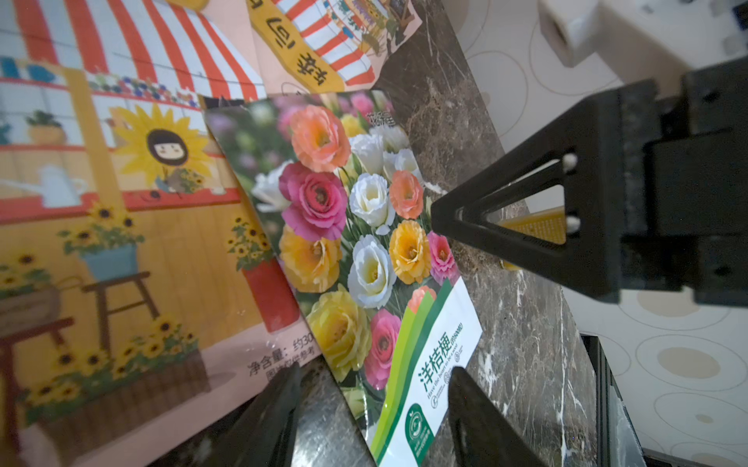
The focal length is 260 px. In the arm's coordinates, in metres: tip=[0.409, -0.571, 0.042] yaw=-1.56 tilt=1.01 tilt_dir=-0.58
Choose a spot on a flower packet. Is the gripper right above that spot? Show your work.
Flower packet: at (364, 250)
Spot straight below the gripper: (337, 373)
Gap right in the picture ≈ 0.012 m
Gap up in the picture ≈ 0.051 m
Picture right, in the arm's axes = (cos(yaw), sin(yaw)) = (cos(-1.56), sin(-1.56)) = (0.011, -1.000)
Picture up, in the arm's axes = (-sin(yaw), cos(yaw)) = (1.000, 0.011)
Move = gap right · picture right + gap up · picture up = 0.012 · (0.011, -1.000) + 0.051 · (1.000, 0.011) = (0.051, -0.011) m
Target = tip + move = (0.409, -0.571) + (0.051, -0.011) = (0.460, -0.582) m
Length of the move = √(0.051² + (-0.011)²) = 0.052 m
Lined up (within 0.02 m)? 0.052 ≥ 0.02, so no
